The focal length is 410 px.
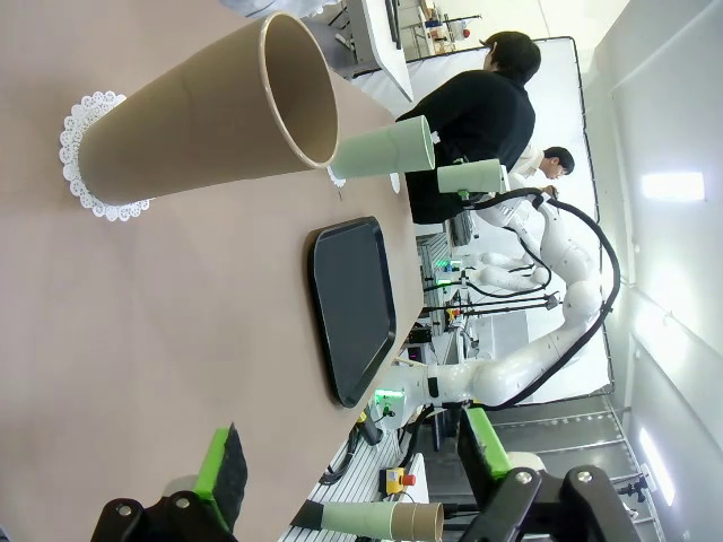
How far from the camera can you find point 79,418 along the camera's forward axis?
0.665 feet

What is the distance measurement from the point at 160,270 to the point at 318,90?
17.6 cm

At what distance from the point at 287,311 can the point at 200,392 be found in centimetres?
17.2

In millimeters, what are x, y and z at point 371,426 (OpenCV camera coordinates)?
(40, 374, 993)

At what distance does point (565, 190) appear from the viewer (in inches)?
126.79

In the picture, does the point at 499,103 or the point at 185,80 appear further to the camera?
the point at 499,103

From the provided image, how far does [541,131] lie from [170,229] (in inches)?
142.14

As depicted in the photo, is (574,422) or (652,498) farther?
(574,422)

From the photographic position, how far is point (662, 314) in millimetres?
2711

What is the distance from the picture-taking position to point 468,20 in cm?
409.6

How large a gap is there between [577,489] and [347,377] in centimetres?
54.0

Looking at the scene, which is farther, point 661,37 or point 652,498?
point 652,498

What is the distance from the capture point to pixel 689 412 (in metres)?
2.13

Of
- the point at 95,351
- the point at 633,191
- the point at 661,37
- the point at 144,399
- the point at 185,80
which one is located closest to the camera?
the point at 185,80

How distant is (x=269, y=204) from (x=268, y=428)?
246mm

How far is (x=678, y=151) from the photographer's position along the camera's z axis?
2.21 metres

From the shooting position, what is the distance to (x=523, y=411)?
4.15 metres

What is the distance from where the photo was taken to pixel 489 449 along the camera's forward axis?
4.00 inches

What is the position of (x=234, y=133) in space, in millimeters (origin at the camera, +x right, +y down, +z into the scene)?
(-56, -67, 175)

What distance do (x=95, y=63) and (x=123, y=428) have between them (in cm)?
25.9

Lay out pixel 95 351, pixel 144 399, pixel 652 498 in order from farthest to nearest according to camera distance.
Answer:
pixel 652 498
pixel 144 399
pixel 95 351

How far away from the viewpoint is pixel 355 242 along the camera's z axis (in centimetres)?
71.0

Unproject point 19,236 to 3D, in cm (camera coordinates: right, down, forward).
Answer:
(-19.2, -2.4, 17.7)
